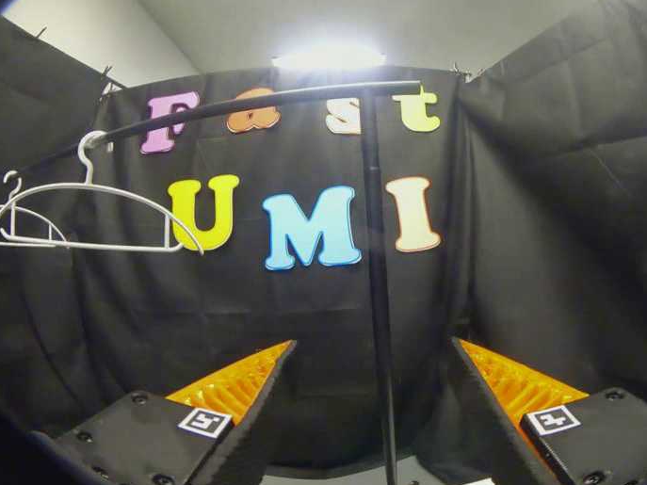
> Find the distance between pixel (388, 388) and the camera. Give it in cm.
The depth is 28.8 cm.
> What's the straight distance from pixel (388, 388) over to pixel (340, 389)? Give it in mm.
Just about 835 mm.
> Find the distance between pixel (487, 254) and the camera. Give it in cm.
It's 85.7 cm away.
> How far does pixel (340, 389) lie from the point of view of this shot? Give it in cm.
99.9 cm, roughly.
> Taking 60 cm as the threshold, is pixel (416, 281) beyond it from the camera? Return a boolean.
True
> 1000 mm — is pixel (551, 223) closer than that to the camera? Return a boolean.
True
